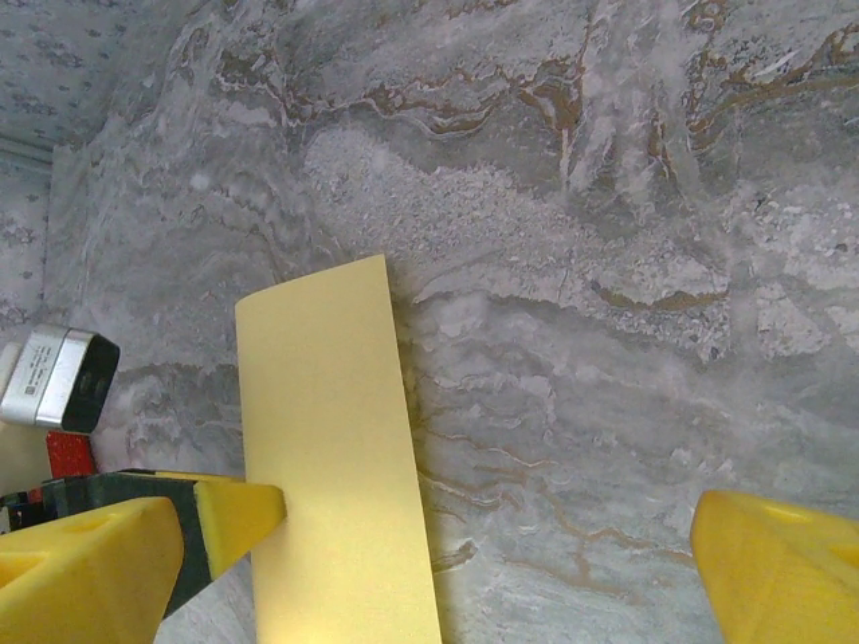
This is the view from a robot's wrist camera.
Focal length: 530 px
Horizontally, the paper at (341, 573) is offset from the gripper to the left.
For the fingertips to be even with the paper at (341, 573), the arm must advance 7.8 centimeters.
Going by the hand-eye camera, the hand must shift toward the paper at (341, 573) down.
